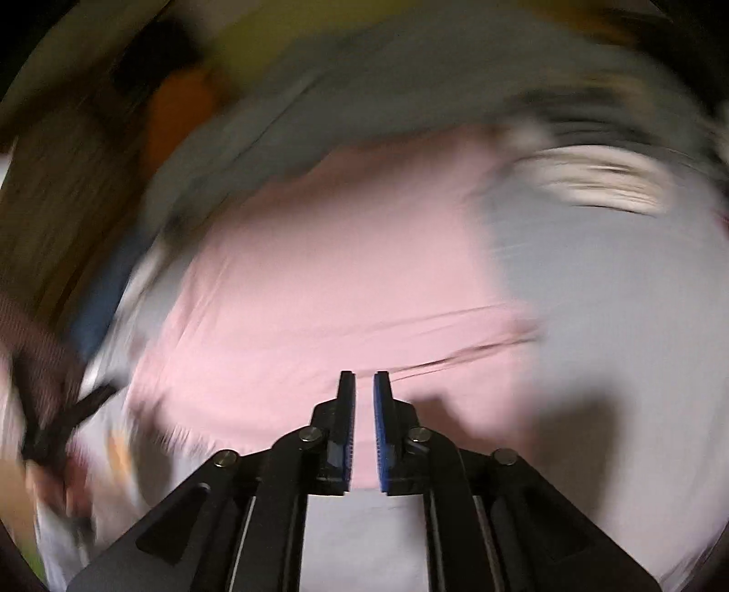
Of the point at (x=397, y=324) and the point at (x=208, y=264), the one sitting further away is the point at (x=208, y=264).
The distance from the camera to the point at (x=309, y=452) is 7.5 cm.
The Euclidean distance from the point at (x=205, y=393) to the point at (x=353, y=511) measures 19.7 cm.
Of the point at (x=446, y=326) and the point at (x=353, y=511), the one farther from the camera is the point at (x=446, y=326).
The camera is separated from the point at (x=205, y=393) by 25.4 cm.
